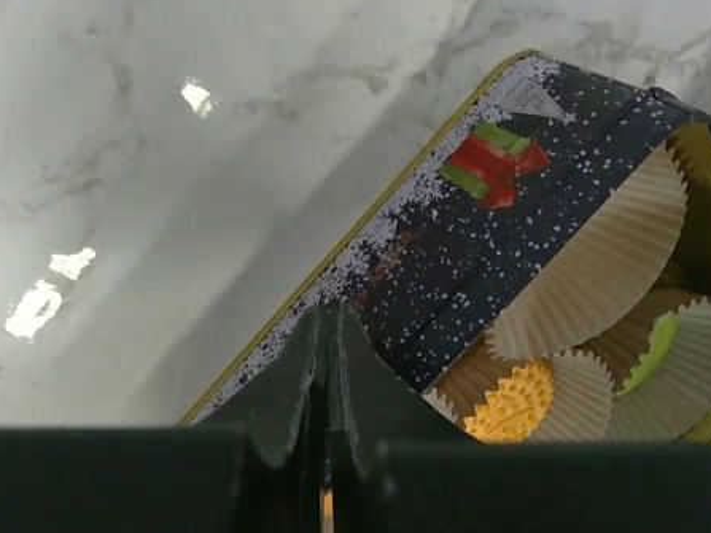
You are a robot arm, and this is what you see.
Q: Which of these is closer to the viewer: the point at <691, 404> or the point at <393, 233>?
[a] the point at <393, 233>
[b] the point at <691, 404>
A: a
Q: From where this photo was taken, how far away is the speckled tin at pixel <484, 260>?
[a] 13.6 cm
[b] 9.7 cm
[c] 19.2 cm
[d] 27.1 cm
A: a
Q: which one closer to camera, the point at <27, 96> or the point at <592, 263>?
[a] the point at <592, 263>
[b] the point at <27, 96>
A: b
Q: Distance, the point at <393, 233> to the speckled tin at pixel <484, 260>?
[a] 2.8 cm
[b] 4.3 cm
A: a
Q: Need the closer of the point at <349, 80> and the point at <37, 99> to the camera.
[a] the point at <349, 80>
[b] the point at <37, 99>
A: b
